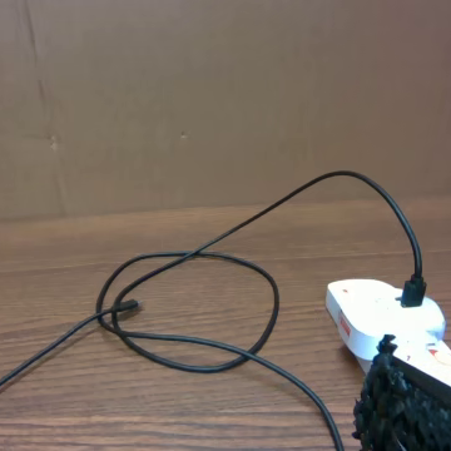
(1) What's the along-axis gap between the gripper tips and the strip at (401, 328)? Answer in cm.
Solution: 15.9 cm
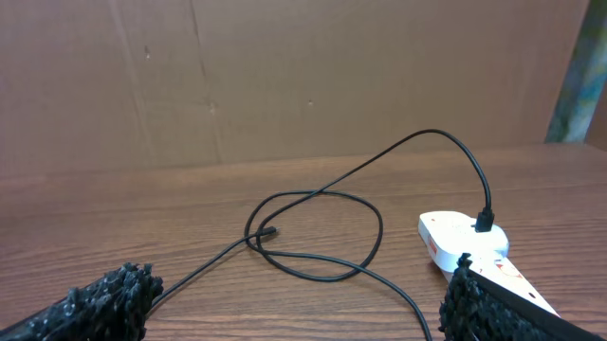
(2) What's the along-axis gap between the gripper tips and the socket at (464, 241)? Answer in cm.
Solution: 16.9 cm
